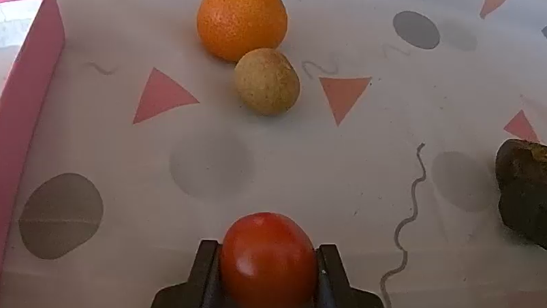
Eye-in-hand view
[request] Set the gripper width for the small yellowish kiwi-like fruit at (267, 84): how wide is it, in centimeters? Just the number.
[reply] 2.3
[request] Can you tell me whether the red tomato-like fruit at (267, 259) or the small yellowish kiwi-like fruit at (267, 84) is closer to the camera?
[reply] red tomato-like fruit
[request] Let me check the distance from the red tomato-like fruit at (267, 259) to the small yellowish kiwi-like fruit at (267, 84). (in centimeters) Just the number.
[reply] 7.1
